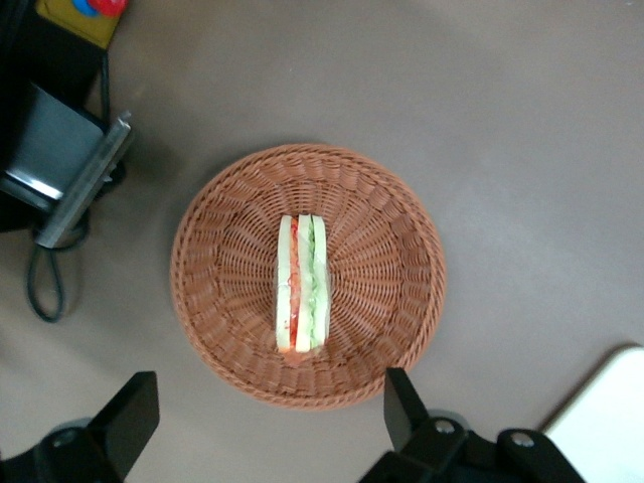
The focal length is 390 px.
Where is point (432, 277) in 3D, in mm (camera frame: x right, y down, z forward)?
(111, 32, 404)

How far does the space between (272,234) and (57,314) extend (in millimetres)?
299

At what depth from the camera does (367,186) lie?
0.41 m

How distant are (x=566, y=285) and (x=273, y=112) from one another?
1.306 ft

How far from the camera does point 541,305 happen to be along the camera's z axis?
46.6 centimetres

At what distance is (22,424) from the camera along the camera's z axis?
20.73 inches

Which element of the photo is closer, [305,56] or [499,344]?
[305,56]

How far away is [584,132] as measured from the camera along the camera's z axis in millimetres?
429

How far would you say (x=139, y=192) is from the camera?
1.521 feet

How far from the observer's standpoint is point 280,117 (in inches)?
17.36

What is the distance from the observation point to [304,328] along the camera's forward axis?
0.36 metres

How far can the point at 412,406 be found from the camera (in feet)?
0.39

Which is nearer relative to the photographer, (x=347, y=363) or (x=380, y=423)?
(x=347, y=363)

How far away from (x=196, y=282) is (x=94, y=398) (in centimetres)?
24.0

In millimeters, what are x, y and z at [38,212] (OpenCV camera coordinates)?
(-314, -37, 426)

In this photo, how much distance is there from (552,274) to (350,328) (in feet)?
0.81

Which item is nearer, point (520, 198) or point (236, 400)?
point (520, 198)

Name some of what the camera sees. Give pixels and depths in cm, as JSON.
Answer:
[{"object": "sandwich", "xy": [302, 284], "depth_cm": 37.9}]
